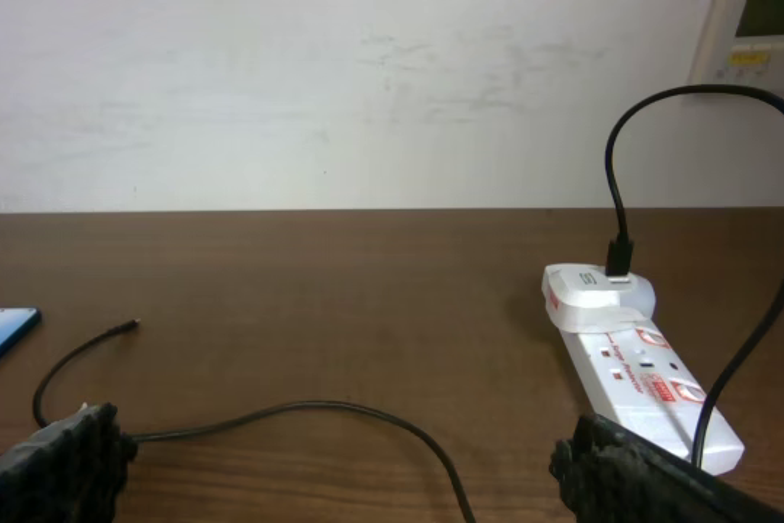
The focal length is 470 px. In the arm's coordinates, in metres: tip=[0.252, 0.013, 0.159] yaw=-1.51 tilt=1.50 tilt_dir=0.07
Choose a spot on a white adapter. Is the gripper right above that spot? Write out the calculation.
White adapter: at (645, 392)
Going straight down, the gripper lands: below the picture
Gap right in the picture ≈ 0.176 m
Gap up in the picture ≈ 0.152 m
Picture right, in the arm's axes = (cos(yaw), sin(yaw)) = (cos(-1.51), sin(-1.51)) = (0.061, -0.998)
Picture up, in the arm's axes = (-sin(yaw), cos(yaw)) = (0.998, 0.061)
Move = gap right · picture right + gap up · picture up = 0.176 · (0.061, -0.998) + 0.152 · (0.998, 0.061) = (0.162, -0.166) m
Target = tip + move = (0.252, 0.013) + (0.162, -0.166) = (0.414, -0.153) m
Distance to move = √(0.162² + (-0.166)²) = 0.232 m
Lined up (within 0.02 m)? 0.232 ≥ 0.02, so no
